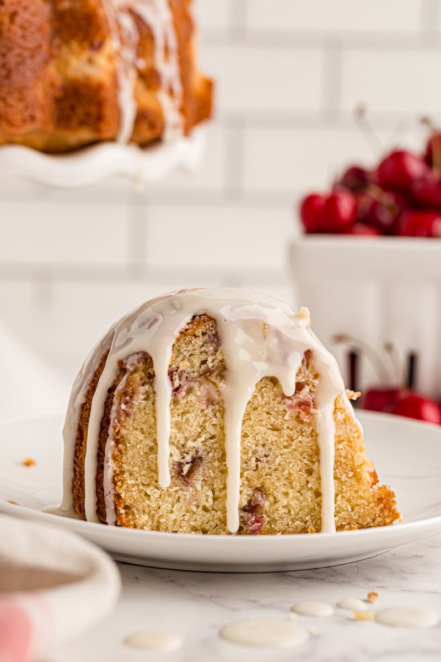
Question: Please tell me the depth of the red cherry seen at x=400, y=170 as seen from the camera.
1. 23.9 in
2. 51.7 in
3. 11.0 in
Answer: 1. 23.9 in

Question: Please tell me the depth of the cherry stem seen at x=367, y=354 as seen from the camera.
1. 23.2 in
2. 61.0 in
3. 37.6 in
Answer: 1. 23.2 in

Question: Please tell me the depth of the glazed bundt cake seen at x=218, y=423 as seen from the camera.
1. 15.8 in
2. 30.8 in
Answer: 1. 15.8 in

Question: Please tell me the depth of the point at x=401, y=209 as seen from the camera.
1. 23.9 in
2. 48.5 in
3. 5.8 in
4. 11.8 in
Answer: 1. 23.9 in

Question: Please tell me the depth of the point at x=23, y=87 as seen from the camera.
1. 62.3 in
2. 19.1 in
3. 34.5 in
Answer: 2. 19.1 in

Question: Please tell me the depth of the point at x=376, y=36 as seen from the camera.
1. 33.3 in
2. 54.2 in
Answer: 1. 33.3 in

